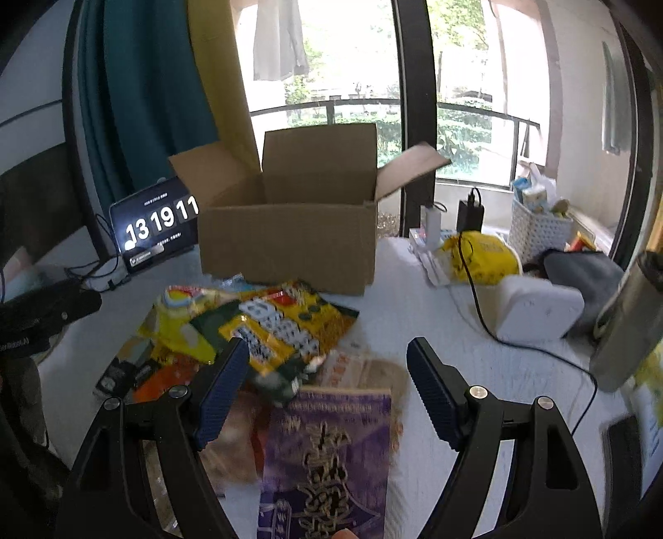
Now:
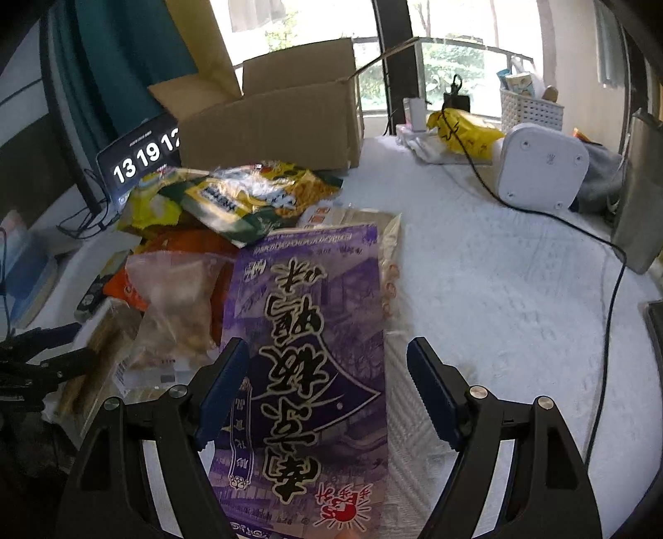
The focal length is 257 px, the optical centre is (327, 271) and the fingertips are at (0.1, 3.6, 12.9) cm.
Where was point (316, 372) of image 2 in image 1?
[340, 504]
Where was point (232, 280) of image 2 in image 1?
[270, 428]
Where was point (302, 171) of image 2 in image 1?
[324, 306]
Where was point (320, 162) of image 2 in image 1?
[338, 286]
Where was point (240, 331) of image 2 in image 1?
[280, 470]
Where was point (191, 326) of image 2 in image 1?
[239, 462]
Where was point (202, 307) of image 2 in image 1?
[245, 447]
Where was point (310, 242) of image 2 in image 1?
[338, 409]
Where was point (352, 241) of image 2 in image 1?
[371, 413]
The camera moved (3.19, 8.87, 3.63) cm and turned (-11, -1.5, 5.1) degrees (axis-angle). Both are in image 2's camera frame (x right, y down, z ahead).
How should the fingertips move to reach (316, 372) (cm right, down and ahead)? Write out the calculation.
Match in image 1: (340, 504)
Lens distortion: too large to triangulate
Estimated depth ≈ 11.8 cm
Right of the camera ≈ -0.5 cm
Down from the camera ≈ 4.9 cm
From the fingertips = (right, down, depth) - fingertips = (-0.5, 4.9, 11.8) - (0.1, 3.6, 12.9) = (-0.6, 1.3, -1.1) cm
If I closed now, would that point be between the fingertips? yes
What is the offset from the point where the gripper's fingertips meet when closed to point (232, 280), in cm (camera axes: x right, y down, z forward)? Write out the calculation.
Match in image 1: (270, 428)
Lens distortion: too large to triangulate
Estimated depth ≈ 16.3 cm
Right of the camera ≈ -6.4 cm
Down from the camera ≈ 0.6 cm
From the fingertips = (right, down, depth) - fingertips = (-6.4, 0.6, 16.3) - (0.1, 3.6, 12.9) = (-6.5, -3.0, 3.4) cm
If I closed now, would that point be between the fingertips? no
